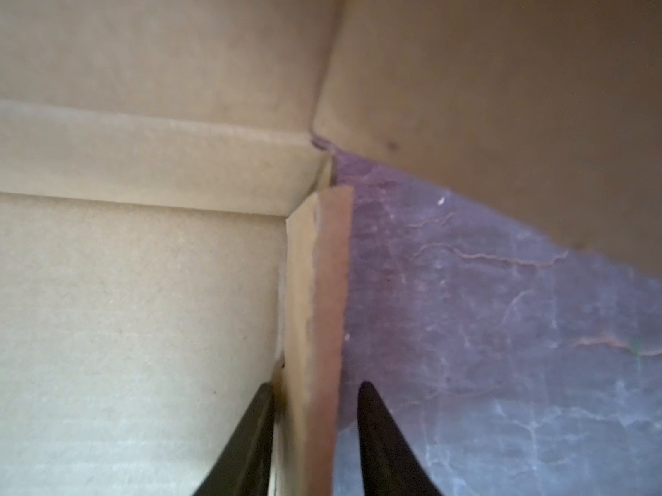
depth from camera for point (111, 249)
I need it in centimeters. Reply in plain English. Close to 8.8 cm.
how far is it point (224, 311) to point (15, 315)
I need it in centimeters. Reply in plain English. I'd say 6.5 cm.
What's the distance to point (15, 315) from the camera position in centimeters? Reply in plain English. That's 8.2 cm.
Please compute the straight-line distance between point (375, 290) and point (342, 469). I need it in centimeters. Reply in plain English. 6.3 cm
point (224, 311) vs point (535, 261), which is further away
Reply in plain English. That would be point (535, 261).
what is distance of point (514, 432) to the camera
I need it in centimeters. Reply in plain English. Maybe 11.9 cm.
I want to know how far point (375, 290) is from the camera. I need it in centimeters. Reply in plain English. About 10.8 cm from the camera.
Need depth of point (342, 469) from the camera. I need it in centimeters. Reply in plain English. It's 10.4 cm away.
